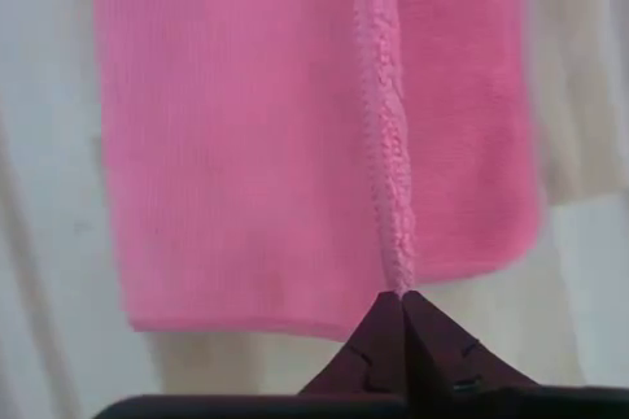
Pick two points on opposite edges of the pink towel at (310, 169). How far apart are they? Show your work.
Real span ≈ 17.1 cm
Edges: (106, 169), (533, 169)
Apparent span = 533 − 106 = 427 px
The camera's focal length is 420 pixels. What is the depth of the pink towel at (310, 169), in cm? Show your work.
Distance = focal length × real span ÷ apparent span = 420 × 17.1 ÷ 427 = 16.8 cm
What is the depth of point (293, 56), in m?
0.160
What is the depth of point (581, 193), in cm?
18.0
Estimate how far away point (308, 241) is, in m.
0.162
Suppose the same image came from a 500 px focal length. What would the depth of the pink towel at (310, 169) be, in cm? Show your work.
Distance = focal length × real span ÷ apparent span = 500 × 17.1 ÷ 427 = 20.0 cm
